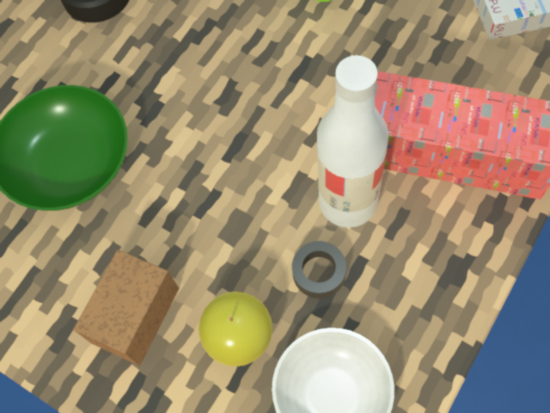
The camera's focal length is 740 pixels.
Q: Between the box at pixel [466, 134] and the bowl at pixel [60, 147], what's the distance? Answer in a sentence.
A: It's about 42.0 centimetres.
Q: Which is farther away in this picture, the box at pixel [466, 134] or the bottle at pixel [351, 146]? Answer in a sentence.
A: I'd go with the box.
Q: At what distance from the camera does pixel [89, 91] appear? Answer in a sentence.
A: Pixel [89, 91] sits about 77.8 centimetres away.
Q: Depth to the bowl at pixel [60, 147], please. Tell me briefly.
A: Close to 79.0 centimetres.
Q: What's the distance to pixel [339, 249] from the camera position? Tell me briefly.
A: Estimated at 72.9 centimetres.
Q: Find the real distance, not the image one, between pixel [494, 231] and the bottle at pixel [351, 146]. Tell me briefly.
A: About 21.5 centimetres apart.
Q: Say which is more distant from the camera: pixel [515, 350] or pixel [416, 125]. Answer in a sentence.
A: It would be pixel [515, 350].
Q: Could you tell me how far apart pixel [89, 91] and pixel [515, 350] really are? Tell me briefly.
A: Around 101.5 centimetres.
